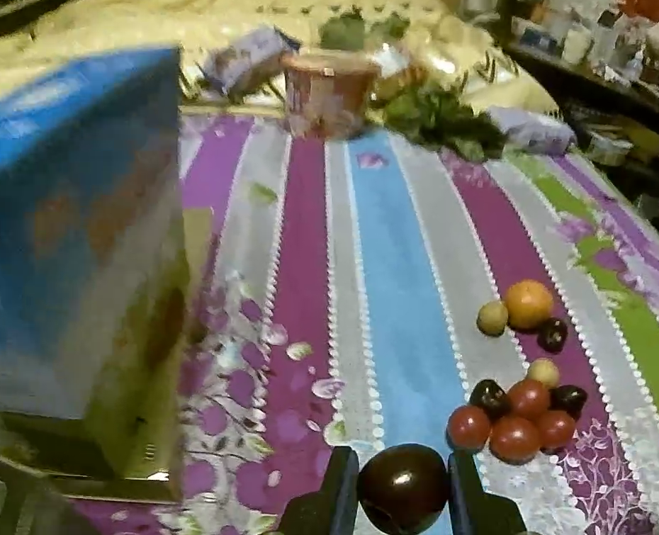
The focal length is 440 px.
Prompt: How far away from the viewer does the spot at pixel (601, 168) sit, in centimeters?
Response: Its depth is about 112 centimeters.

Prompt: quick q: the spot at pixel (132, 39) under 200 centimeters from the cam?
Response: Yes.

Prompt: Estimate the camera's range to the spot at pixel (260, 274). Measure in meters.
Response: 0.34 meters.

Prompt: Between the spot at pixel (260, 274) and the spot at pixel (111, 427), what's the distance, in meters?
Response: I get 0.19 meters.

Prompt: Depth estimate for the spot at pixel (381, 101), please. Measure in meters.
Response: Roughly 0.64 meters from the viewpoint.

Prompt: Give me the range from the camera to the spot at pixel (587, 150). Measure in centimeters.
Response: Around 109 centimeters.

